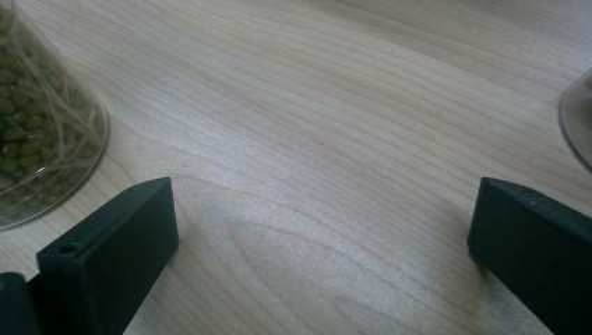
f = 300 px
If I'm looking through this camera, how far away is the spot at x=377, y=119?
129 millimeters
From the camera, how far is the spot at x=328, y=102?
133 millimeters
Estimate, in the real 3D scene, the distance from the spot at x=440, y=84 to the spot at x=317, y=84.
55 millimeters
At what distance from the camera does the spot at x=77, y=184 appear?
119 millimeters
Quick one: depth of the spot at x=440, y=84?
137 millimeters
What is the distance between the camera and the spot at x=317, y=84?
139 millimeters
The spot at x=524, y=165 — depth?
117 millimeters
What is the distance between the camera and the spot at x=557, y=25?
153 millimeters
